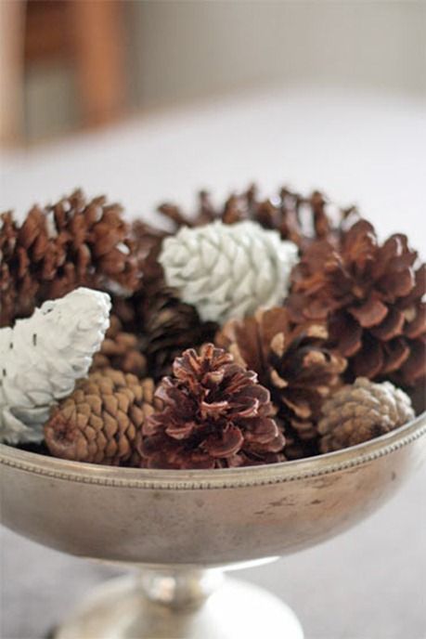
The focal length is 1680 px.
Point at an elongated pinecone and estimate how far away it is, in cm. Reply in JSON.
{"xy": [266, 214], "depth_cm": 83.1}
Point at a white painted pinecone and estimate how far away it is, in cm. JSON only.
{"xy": [227, 267], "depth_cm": 78.3}
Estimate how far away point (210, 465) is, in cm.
68.8
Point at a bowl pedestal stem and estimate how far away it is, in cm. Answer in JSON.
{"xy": [181, 609], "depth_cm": 79.9}
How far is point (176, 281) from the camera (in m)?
0.787
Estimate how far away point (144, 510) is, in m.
0.685
